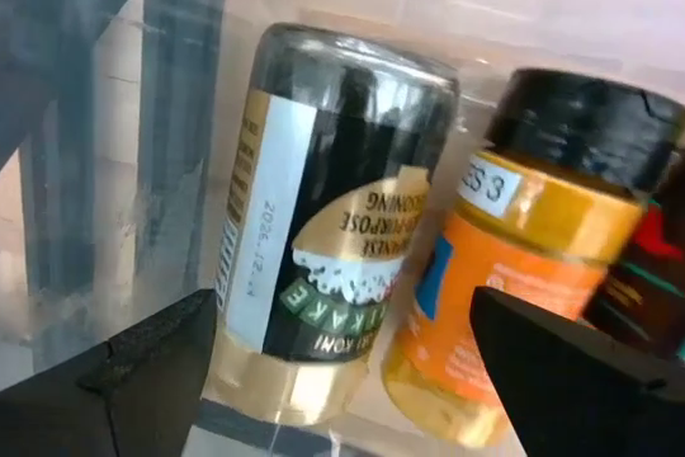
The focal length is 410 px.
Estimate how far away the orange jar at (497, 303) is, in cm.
11.8
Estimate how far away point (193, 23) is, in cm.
15.9
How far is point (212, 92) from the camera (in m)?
0.166
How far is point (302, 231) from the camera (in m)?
0.108
